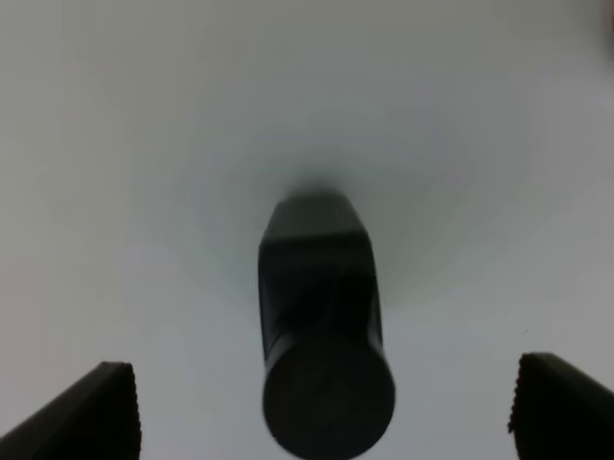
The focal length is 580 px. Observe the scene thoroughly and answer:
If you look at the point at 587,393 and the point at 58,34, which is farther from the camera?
the point at 58,34

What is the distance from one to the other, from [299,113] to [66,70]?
0.10m

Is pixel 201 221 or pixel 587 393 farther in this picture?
pixel 201 221

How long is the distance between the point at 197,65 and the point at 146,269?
0.09 metres

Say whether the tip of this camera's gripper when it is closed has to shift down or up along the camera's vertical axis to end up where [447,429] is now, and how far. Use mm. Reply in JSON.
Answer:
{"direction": "down", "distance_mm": 65}

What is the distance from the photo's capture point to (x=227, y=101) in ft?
0.84

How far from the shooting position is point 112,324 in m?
0.27

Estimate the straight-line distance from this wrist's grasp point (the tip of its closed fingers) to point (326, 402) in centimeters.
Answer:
0.7

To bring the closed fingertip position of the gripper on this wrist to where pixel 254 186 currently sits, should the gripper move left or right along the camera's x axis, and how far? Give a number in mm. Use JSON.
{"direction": "left", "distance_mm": 29}

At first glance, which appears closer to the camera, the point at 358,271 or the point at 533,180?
the point at 358,271

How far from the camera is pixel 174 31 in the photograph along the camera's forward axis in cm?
25.0

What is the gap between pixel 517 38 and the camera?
0.25m

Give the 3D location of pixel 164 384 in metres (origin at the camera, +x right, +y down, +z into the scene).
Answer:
(-0.070, 0.072, 0.277)

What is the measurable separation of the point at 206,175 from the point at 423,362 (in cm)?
13.4

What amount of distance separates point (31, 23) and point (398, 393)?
0.23 metres

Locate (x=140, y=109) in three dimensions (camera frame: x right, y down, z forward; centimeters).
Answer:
(-7.5, -5.4, 25.5)

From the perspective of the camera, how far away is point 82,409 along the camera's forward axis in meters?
0.10

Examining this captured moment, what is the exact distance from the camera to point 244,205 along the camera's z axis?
0.863 feet

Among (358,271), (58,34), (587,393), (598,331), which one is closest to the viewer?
(587,393)

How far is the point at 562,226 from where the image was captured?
0.27m

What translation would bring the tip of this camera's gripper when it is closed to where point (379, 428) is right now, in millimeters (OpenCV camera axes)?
(12, 13, 6)

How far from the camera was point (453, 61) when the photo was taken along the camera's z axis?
0.833 ft

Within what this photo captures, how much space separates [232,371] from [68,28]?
0.17 m

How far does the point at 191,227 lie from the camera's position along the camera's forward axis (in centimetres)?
26.4

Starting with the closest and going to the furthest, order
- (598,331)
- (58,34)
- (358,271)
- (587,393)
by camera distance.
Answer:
(587,393), (358,271), (58,34), (598,331)

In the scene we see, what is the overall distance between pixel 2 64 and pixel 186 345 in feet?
0.48

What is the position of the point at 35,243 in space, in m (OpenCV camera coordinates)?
(-0.124, 0.005, 0.264)
